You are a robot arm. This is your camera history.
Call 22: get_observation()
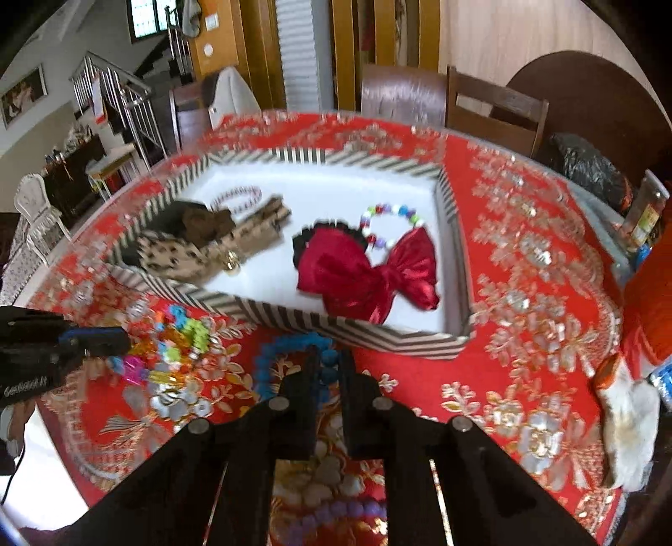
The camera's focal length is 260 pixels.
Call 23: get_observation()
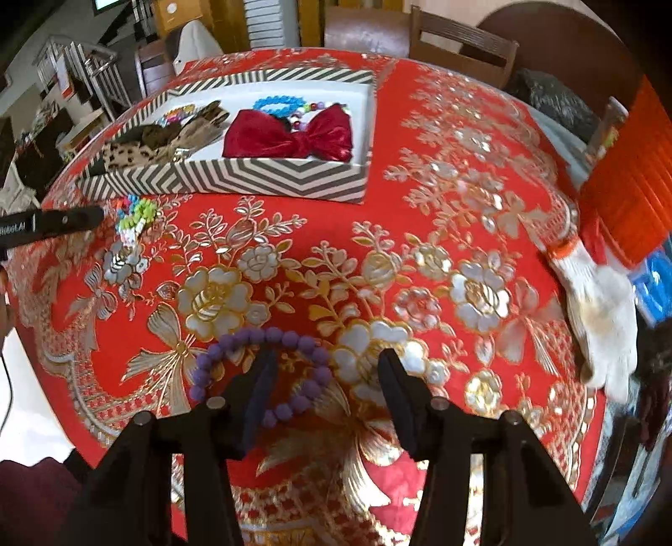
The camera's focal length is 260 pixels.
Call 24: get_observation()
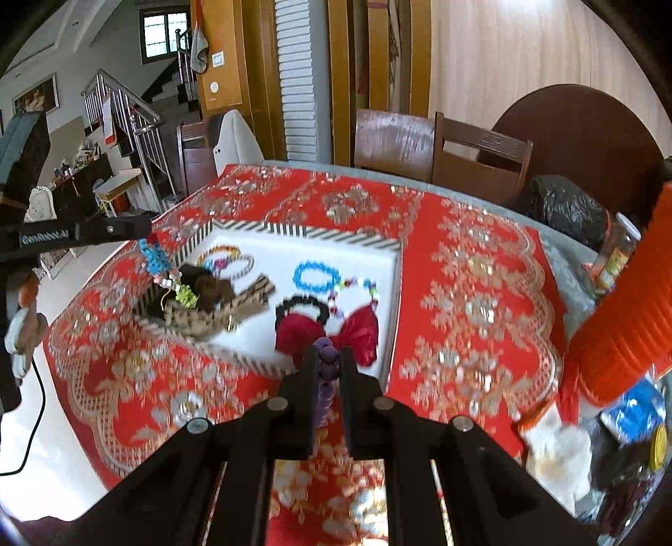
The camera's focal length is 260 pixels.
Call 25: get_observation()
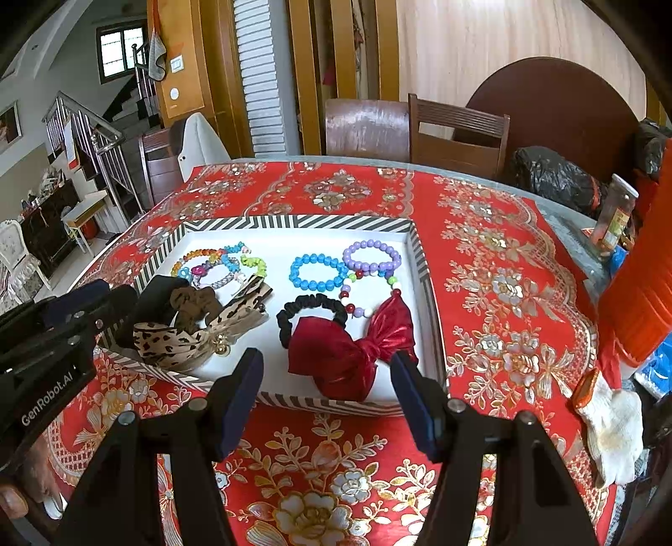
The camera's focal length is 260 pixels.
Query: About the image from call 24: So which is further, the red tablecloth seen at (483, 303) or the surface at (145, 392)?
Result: the red tablecloth seen at (483, 303)
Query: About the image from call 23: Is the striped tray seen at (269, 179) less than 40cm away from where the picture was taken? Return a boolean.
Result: true
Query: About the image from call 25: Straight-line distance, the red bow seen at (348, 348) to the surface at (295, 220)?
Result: roughly 19.3cm
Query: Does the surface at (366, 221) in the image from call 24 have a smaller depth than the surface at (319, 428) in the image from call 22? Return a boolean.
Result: false
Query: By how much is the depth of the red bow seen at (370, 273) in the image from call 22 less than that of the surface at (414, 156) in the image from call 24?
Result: 69.9cm
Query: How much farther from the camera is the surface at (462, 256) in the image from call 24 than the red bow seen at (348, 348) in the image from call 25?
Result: 19.3cm
